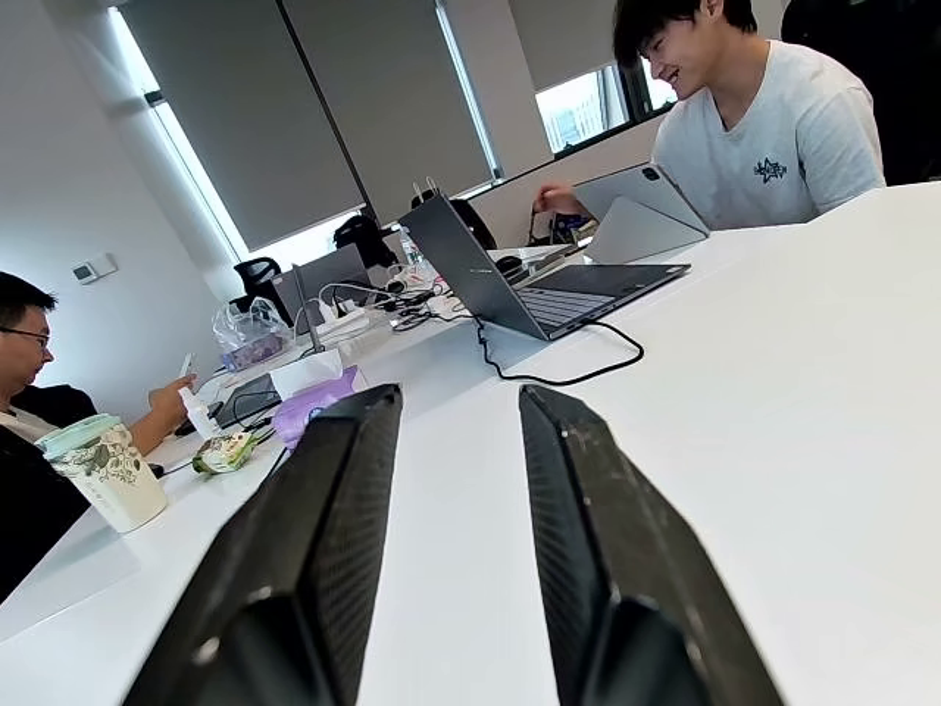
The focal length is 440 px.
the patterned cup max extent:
15.1 centimeters
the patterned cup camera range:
53.1 centimeters
